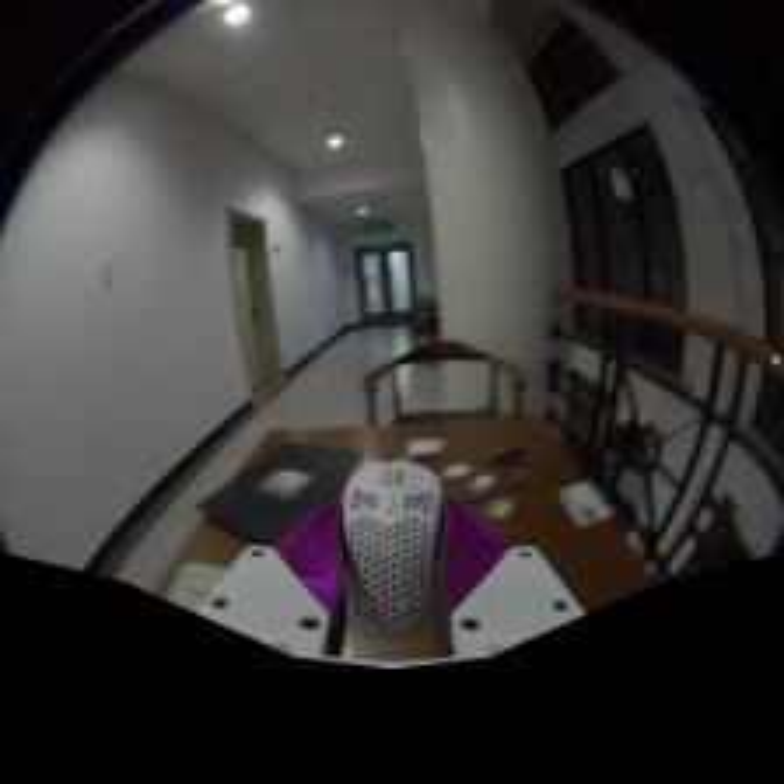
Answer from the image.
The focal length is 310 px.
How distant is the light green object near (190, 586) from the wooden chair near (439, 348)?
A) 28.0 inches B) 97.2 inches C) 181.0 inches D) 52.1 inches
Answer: D
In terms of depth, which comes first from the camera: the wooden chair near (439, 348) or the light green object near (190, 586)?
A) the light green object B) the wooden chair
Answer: A
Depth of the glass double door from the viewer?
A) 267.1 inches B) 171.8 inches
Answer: A
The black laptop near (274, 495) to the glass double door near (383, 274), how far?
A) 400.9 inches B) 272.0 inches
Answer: B
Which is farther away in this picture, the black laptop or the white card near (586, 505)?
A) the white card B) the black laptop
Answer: B
